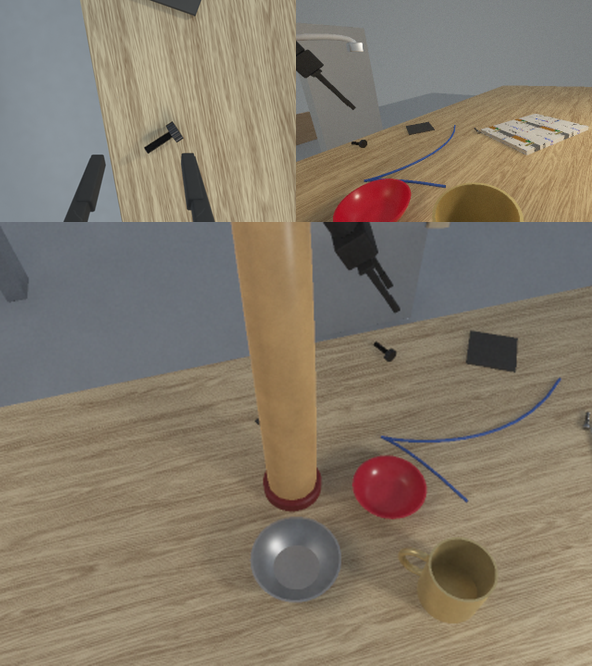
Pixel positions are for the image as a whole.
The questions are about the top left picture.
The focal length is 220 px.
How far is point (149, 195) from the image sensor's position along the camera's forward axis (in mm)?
272

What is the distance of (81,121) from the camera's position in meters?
1.172

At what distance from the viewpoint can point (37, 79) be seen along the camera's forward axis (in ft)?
3.900

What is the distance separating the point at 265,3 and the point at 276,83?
93 mm

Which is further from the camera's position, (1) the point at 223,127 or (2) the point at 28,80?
(2) the point at 28,80

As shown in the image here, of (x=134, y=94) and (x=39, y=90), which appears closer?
(x=134, y=94)

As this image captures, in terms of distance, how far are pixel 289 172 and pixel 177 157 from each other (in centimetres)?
13.3

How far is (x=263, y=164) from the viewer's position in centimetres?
25.6

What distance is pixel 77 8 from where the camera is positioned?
1.153 m

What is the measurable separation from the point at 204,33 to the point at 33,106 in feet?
3.817

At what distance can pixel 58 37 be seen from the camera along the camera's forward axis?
1.169 m

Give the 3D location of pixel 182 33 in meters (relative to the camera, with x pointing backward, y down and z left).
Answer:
(-0.261, -0.093, -0.042)

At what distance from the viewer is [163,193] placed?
0.270 meters

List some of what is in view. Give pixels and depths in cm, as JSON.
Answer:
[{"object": "bolt", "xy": [165, 138], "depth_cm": 25.2}]

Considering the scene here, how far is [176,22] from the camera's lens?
0.261m

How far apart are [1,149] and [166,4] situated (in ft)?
4.309

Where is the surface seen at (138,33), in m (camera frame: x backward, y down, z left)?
(-0.266, -0.094, 0.011)
